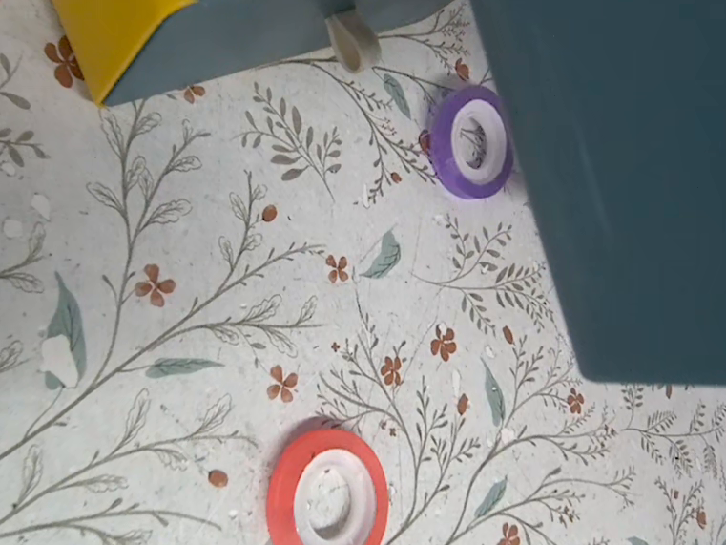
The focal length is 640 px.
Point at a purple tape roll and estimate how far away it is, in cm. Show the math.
Pixel: (469, 136)
Endpoints: (460, 89), (478, 197)
Span in the image = sqrt((478 - 460)^2 + (197 - 89)^2) = 109 px
Real span: about 5.4 cm
Distance from the camera = focal length * real span / span in the image = 640 * 5.4 / 109 = 31.7 cm
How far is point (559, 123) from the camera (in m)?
0.10
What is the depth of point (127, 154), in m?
0.23
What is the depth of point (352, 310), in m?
0.28
